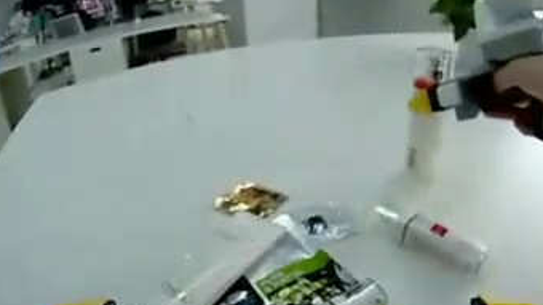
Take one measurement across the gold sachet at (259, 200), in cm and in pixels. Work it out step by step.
Physical size ≈ 7.9 cm
Opposite edges: (220, 195), (283, 204)
Apparent size = √((283 − 220)² + (204 − 195)²) = 64 px
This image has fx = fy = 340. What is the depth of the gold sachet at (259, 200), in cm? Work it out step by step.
Distance = focal length × physical size / apparent size = 340 × 7.9 / 64 = 42.0 cm
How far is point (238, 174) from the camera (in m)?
0.447
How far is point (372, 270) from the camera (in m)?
0.295
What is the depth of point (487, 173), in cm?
42.1
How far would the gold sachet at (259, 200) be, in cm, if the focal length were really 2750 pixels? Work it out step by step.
Distance = focal length × physical size / apparent size = 2750 × 7.9 / 64 = 339.5 cm
